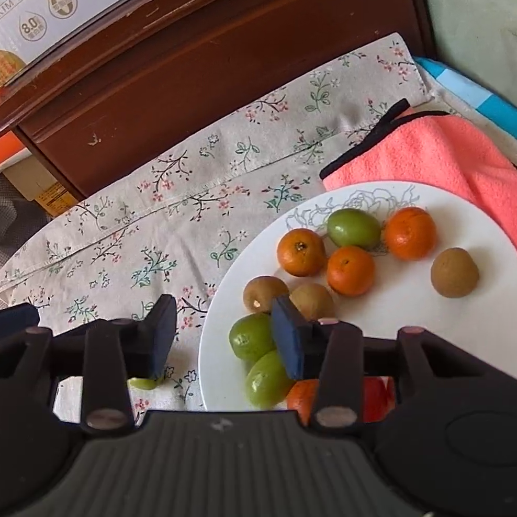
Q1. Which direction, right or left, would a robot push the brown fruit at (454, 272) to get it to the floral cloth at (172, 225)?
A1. Left

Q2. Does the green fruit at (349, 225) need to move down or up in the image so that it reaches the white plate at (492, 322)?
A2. Down

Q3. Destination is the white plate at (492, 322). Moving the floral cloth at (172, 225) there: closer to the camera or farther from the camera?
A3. Closer

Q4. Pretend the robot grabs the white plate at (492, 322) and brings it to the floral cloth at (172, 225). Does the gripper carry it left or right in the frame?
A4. Left

